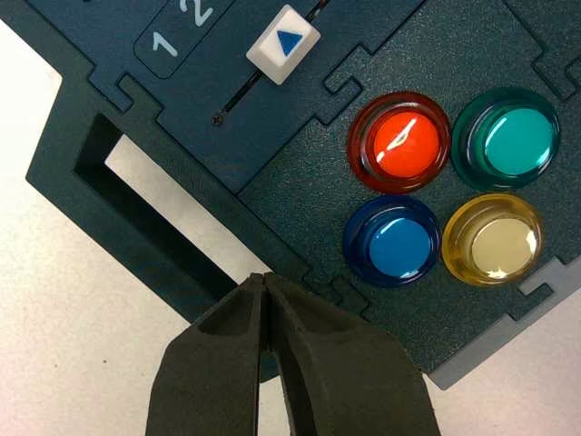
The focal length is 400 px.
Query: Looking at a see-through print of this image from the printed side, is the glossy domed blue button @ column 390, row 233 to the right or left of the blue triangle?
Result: right
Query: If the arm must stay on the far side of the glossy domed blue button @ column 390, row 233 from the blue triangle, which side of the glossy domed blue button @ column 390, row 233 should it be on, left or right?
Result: right
